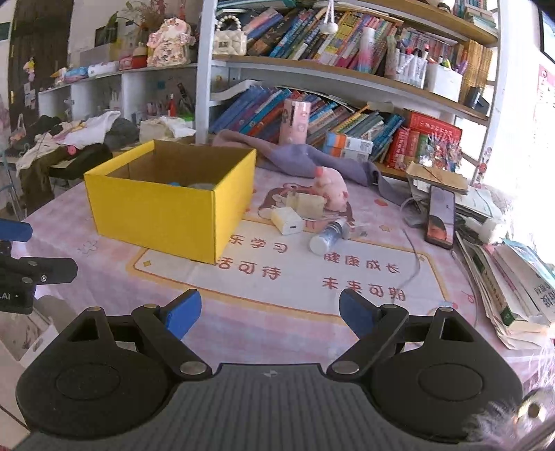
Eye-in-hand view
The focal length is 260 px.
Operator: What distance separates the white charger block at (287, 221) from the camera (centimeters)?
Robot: I'd estimate 44.7 cm.
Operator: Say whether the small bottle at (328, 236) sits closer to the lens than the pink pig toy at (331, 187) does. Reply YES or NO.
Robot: YES
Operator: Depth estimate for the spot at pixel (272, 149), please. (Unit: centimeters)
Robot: About 68.0 cm from the camera.
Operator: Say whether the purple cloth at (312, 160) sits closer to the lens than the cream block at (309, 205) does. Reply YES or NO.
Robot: NO
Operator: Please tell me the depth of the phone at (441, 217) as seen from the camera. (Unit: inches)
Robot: 19.6 in or so.
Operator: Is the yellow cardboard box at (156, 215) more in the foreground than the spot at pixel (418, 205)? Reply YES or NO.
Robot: YES
